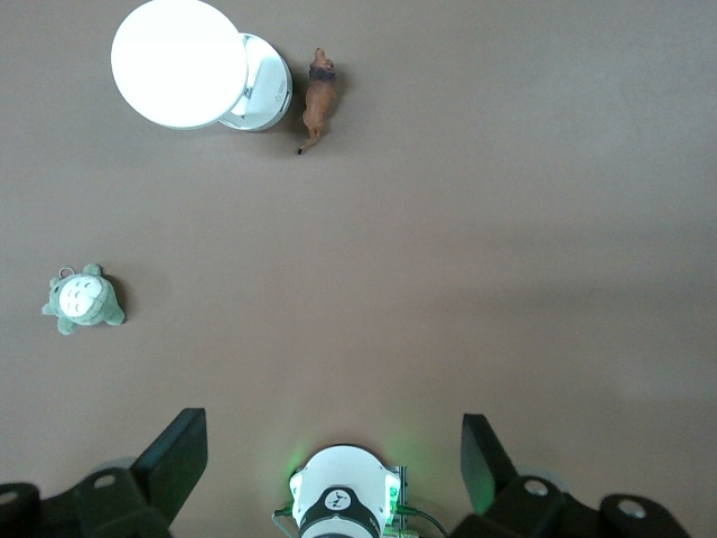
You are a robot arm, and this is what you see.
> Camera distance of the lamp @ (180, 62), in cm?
Somewhere near 37.9 cm.
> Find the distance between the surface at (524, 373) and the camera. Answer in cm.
About 68.7 cm from the camera.
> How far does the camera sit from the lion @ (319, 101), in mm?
545 mm.
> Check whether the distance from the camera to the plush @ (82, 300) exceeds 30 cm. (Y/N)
Y.
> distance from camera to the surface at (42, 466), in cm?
Roughly 76.3 cm from the viewpoint.
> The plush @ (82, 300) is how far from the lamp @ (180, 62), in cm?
Looks like 40.5 cm.
